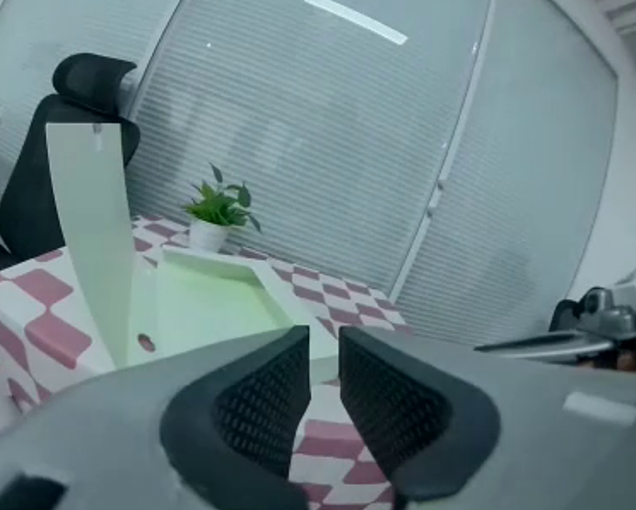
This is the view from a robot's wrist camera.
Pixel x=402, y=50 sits 68.7 centimeters from the camera.
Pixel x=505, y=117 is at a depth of 79.1 centimeters.
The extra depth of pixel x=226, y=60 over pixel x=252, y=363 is 56.8 centimeters.
